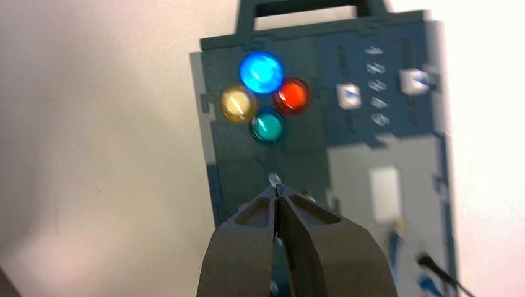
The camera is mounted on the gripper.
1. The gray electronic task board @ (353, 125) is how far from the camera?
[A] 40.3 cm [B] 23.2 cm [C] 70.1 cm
B
